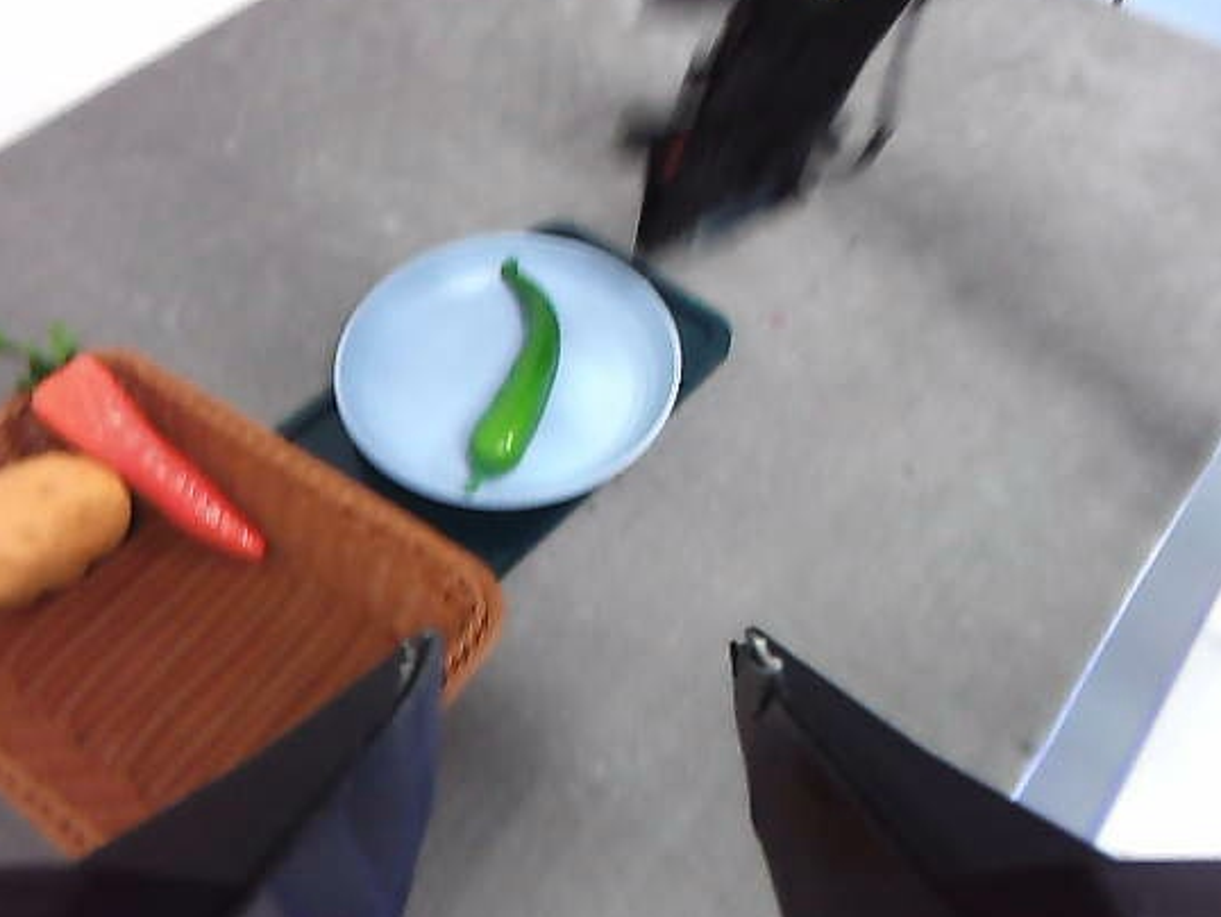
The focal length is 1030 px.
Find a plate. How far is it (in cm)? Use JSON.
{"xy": [620, 355], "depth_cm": 62.5}
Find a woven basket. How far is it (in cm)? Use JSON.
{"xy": [189, 684], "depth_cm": 50.3}
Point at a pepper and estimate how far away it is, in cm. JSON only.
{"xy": [518, 377], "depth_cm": 58.9}
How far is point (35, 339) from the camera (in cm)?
64.3
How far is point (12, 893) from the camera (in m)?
0.055
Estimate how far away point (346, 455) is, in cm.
58.7
